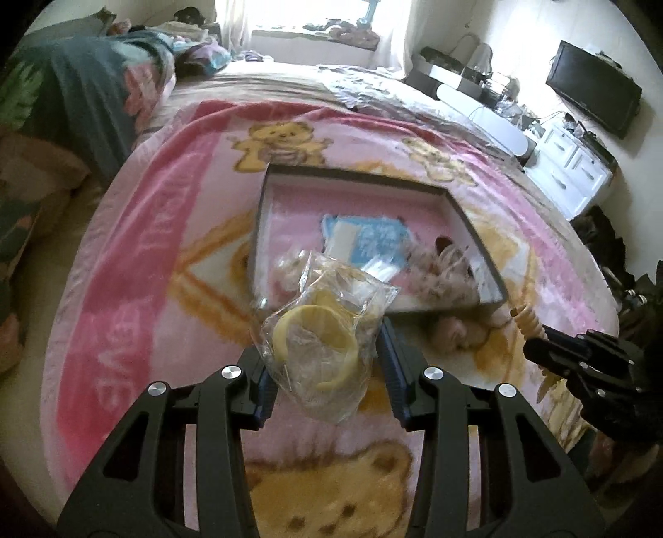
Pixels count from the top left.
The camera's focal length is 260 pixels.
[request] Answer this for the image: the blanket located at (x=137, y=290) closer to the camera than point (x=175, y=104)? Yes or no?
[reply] yes
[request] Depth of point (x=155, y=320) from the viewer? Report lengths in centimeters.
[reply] Somewhere near 20.3 centimeters.
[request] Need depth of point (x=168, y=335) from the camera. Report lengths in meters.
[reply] The depth is 0.198 meters.
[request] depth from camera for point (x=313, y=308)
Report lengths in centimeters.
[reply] Estimated at 10.1 centimeters.
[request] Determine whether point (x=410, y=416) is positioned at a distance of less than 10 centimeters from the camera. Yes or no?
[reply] yes
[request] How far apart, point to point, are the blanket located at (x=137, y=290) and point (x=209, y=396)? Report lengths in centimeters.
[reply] I get 23.0 centimeters.
